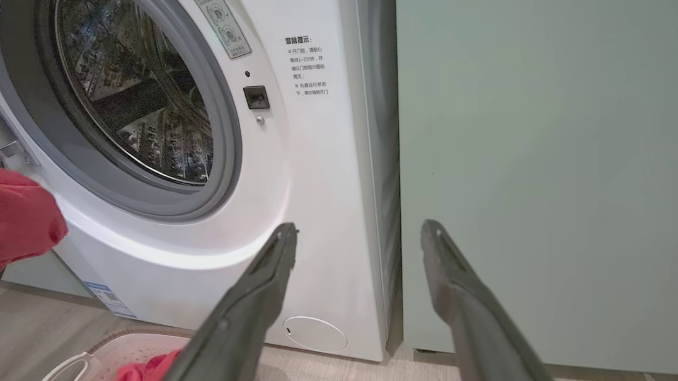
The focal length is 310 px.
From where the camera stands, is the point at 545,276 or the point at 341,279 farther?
the point at 341,279

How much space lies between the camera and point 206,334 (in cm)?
6.6

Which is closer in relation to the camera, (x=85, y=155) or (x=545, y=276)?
(x=545, y=276)

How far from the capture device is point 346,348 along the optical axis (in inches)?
20.73

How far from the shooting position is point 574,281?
325 mm

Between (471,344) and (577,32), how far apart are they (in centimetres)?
23.5

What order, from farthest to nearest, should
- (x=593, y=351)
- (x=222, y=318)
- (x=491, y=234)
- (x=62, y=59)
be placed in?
(x=62, y=59), (x=593, y=351), (x=491, y=234), (x=222, y=318)

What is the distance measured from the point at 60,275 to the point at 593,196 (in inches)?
35.73

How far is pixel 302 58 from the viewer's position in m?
0.250

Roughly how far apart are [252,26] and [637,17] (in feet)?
0.933

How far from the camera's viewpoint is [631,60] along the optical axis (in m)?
0.196

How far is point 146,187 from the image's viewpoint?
48.5 cm

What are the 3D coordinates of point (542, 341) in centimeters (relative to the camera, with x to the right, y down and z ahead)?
(27.6, 20.5, 40.0)

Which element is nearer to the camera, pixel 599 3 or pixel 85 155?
pixel 599 3

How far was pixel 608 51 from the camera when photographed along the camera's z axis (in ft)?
0.646

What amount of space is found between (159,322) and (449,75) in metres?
0.716

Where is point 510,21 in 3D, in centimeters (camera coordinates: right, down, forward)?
(12.0, -11.8, 20.2)

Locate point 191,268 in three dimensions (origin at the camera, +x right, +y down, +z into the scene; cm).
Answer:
(-22.7, 12.2, 48.9)

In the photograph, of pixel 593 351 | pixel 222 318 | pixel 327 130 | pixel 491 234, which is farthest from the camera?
pixel 593 351

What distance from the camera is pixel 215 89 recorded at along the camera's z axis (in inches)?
12.12

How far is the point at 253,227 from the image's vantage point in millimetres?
420

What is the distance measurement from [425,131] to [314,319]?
0.357 meters

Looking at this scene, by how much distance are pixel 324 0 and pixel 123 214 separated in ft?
1.481
